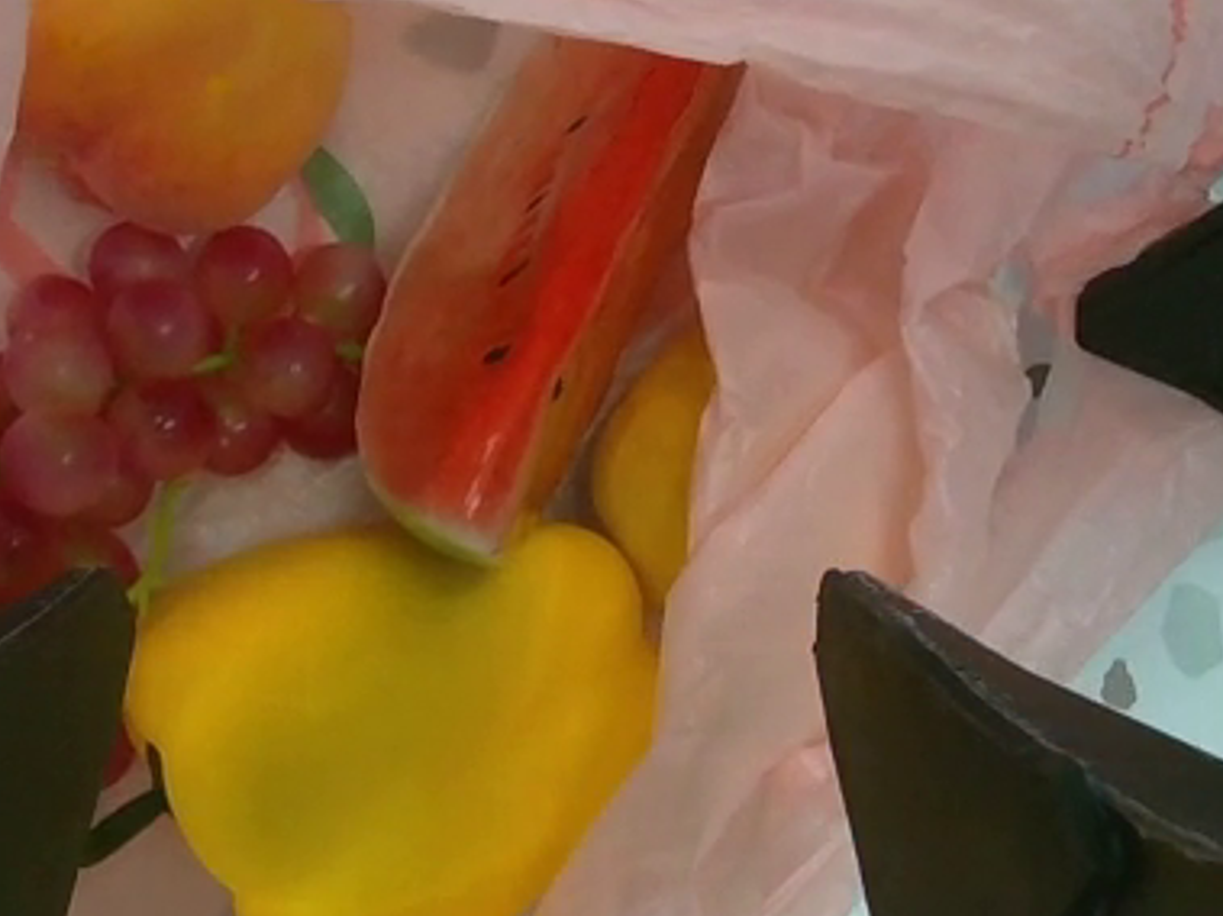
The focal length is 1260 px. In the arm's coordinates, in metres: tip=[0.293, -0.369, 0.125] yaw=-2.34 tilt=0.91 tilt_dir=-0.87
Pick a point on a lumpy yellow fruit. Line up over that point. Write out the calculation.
Lumpy yellow fruit: at (404, 736)
Where the gripper would land: (441, 562)
Error right in the image ≈ -0.005 m
Error up in the image ≈ -0.025 m
Image right, in the arm's axes = (cos(yaw), sin(yaw)) = (cos(-2.34), sin(-2.34)) = (-0.696, -0.718)
Image up, in the arm's axes = (-sin(yaw), cos(yaw)) = (0.718, -0.696)
Move = error right · image right + error up · image up = -0.005 · (-0.696, -0.718) + (-0.025) · (0.718, -0.696) = (-0.014, 0.021) m
Target = tip + move = (0.293, -0.369) + (-0.014, 0.021) = (0.279, -0.348) m
Distance to move = √((-0.014)² + 0.021²) = 0.025 m
Already lined up (within 0.02 m)? 0.025 ≥ 0.02, so no
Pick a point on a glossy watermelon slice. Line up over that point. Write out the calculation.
Glossy watermelon slice: at (530, 298)
Where the gripper would land: (441, 562)
Error right in the image ≈ 0.013 m
Error up in the image ≈ 0.040 m
Image right, in the arm's axes = (cos(yaw), sin(yaw)) = (cos(-2.34), sin(-2.34)) = (-0.696, -0.718)
Image up, in the arm's axes = (-sin(yaw), cos(yaw)) = (0.718, -0.696)
Move = error right · image right + error up · image up = 0.013 · (-0.696, -0.718) + 0.040 · (0.718, -0.696) = (0.020, -0.037) m
Target = tip + move = (0.293, -0.369) + (0.020, -0.037) = (0.313, -0.406) m
Distance to move = √(0.020² + (-0.037)²) = 0.042 m
Already lined up (within 0.02 m)? 0.042 ≥ 0.02, so no
